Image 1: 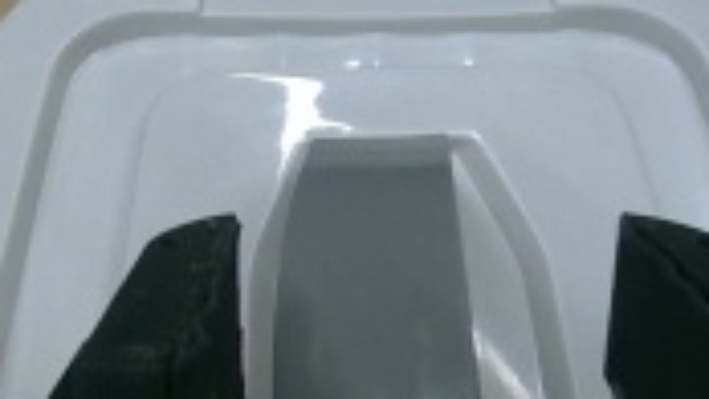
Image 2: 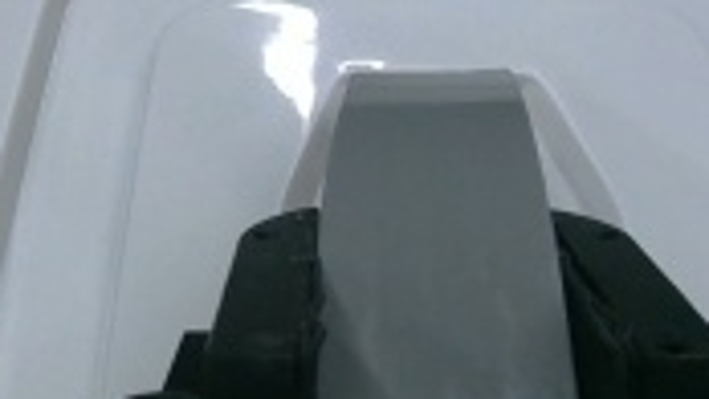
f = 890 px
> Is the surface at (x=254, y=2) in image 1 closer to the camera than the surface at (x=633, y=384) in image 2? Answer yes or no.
no
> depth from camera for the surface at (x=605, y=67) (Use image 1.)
0.207 meters
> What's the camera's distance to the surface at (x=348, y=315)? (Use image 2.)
0.089 meters
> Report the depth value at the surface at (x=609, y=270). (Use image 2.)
0.091 meters
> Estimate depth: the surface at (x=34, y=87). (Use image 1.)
0.187 meters
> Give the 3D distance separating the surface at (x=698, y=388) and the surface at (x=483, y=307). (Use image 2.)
0.022 meters
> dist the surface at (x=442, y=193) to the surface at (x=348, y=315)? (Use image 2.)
0.019 meters
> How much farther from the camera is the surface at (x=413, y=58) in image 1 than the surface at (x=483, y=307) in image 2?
0.120 meters
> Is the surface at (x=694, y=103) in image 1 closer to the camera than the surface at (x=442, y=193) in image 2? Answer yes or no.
no
